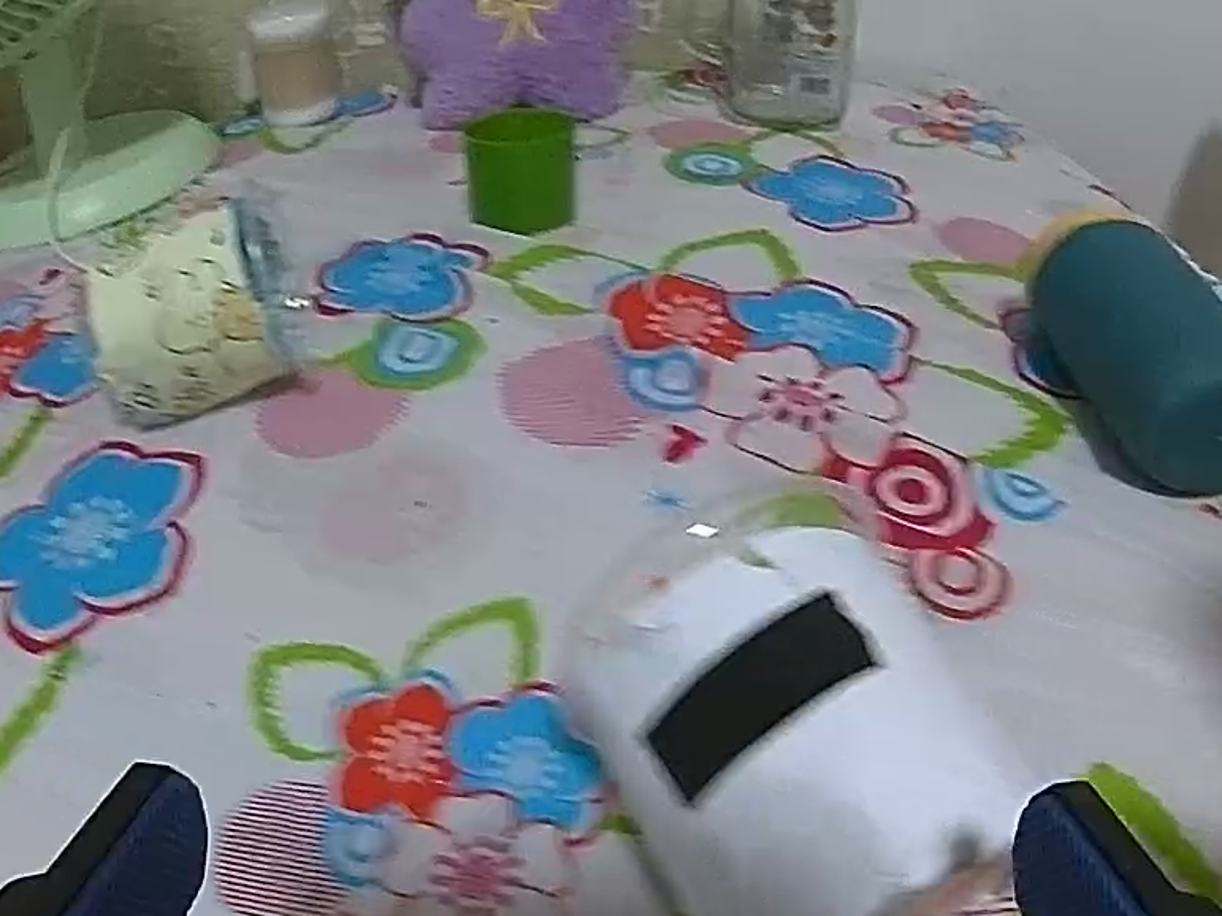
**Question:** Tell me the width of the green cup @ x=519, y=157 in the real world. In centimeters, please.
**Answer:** I'd say 5 cm.

